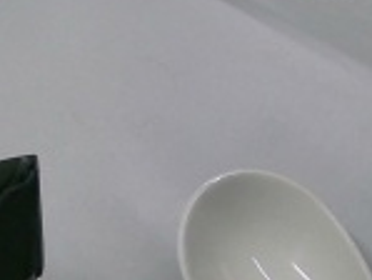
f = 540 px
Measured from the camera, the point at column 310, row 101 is seven inches away.
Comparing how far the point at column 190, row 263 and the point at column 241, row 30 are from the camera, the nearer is the point at column 190, row 263.
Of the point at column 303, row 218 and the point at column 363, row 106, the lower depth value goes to the point at column 303, row 218.
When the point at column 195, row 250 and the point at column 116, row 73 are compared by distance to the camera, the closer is the point at column 195, row 250.
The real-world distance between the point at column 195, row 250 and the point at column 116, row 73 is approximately four inches.
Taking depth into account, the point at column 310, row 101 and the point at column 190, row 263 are three inches apart.
